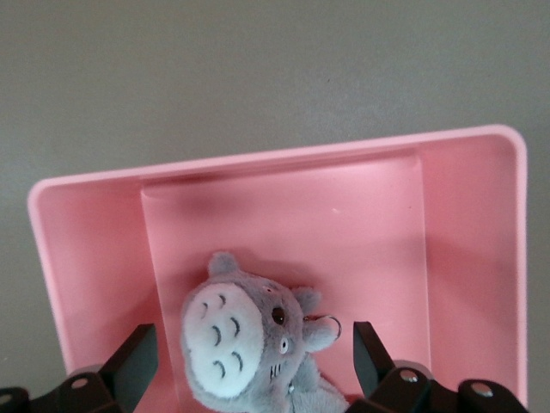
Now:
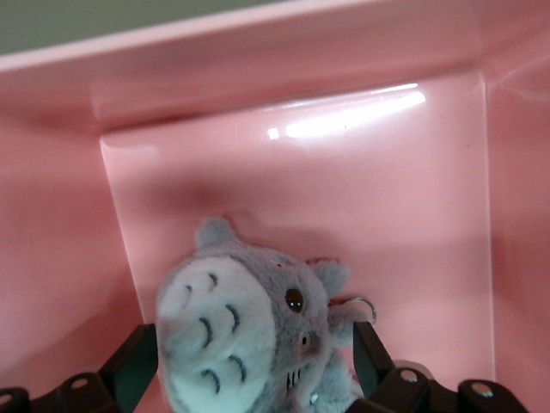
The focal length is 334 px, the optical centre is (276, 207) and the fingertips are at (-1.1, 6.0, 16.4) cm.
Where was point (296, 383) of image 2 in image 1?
[277, 374]
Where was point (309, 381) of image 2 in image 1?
[287, 374]
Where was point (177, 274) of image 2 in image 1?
[197, 294]
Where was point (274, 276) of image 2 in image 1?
[265, 298]
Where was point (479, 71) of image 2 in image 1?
[417, 156]
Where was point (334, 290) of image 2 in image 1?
[309, 309]
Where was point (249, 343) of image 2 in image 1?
[246, 344]
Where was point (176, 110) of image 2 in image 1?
[200, 173]
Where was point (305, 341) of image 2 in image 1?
[284, 345]
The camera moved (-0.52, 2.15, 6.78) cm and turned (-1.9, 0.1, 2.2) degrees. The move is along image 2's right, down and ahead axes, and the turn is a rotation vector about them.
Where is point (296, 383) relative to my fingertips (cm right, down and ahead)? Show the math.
Same point in image 1: (277, 374)
Lens distortion: small
Without the rotation = (277, 374) rotated by (1.9, -0.1, -2.2) degrees = (283, 360)
Shift in y = 360 − 383 = -23 px
Pixels from centre = 360 − 207 = 153 px
Depth = (focal length × move down − pixels from centre × move ahead) ÷ shift = (334 × 2.15 − 153 × 6.78) ÷ (-23) = (718.1 − 1037.34) ÷ (-23) = -319.24 ÷ (-23) = 13.9 cm
Right of the camera = (x − centre x) × depth ÷ focal length = (296 − 276) × 13.9 ÷ 334 = 0.8 cm
Down from the camera = (y − centre y) × depth ÷ focal length = (383 − 207) × 13.9 ÷ 334 = 7.3 cm
Offset = (right, down, depth) − fingertips = (0.8, 7.3, 13.9) − (-1.1, 6.0, 16.4) = (1.9, 1.3, -2.5) cm
Between the fingers? maybe
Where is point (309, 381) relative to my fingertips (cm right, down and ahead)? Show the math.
Same point in image 1: (287, 374)
Lens distortion: small
Without the rotation = (287, 374) rotated by (1.9, -0.1, -2.2) degrees = (292, 360)
Shift in y = 360 − 381 = -21 px
Pixels from centre = 360 − 207 = 153 px
Depth = (focal length × move down − pixels from centre × move ahead) ÷ shift = (334 × 2.15 − 153 × 6.78) ÷ (-21) = (718.1 − 1037.34) ÷ (-21) = -319.24 ÷ (-21) = 15.2 cm
Right of the camera = (x − centre x) × depth ÷ focal length = (309 − 276) × 15.2 ÷ 334 = 1.5 cm
Down from the camera = (y − centre y) × depth ÷ focal length = (381 − 207) × 15.2 ÷ 334 = 7.9 cm
Offset = (right, down, depth) − fingertips = (1.5, 7.9, 15.2) − (-1.1, 6.0, 16.4) = (2.6, 1.9, -1.2) cm
Between the fingers? no
